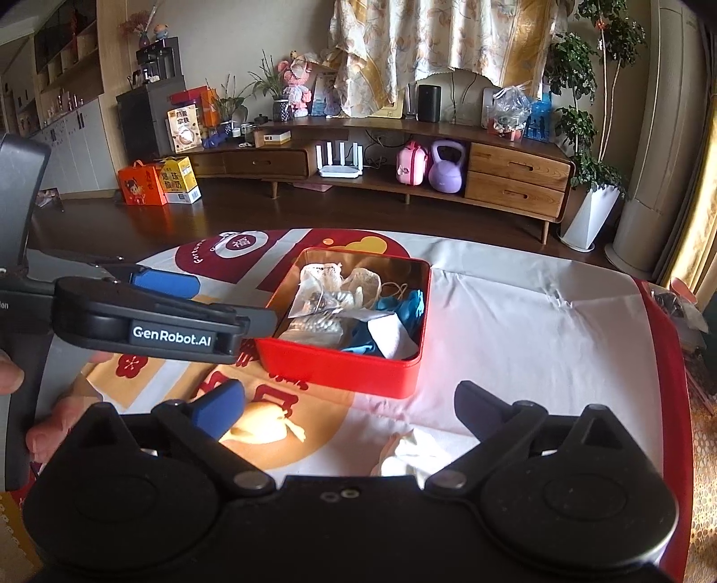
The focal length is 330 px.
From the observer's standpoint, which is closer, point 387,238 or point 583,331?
point 583,331

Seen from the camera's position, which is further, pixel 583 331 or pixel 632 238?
pixel 632 238

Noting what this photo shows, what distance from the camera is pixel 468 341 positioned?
0.406 m

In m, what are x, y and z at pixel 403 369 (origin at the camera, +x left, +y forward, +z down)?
(-0.049, 0.312, 0.061)

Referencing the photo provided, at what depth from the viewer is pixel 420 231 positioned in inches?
61.76

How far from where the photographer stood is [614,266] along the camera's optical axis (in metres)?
1.345

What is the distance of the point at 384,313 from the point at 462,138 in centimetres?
134.5

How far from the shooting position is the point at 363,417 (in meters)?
0.325

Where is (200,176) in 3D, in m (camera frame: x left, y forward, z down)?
(1.008, 1.951, -0.860)

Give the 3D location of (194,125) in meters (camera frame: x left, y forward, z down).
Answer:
(1.057, 1.835, -1.213)

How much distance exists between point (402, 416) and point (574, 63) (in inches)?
63.48

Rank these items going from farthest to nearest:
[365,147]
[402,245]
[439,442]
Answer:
[365,147]
[402,245]
[439,442]

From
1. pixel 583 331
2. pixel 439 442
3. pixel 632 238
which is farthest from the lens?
pixel 632 238

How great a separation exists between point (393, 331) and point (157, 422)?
0.287 meters

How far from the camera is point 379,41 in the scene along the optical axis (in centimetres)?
130.5

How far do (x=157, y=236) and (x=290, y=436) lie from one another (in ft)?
5.970

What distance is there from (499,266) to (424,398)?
30.2 centimetres

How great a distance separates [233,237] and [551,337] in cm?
58.4

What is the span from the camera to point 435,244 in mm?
581

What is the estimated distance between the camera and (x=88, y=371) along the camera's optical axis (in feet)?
1.207

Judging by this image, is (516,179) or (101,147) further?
(101,147)

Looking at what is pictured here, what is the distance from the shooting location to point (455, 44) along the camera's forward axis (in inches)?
46.49

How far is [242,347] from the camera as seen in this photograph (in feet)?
1.331
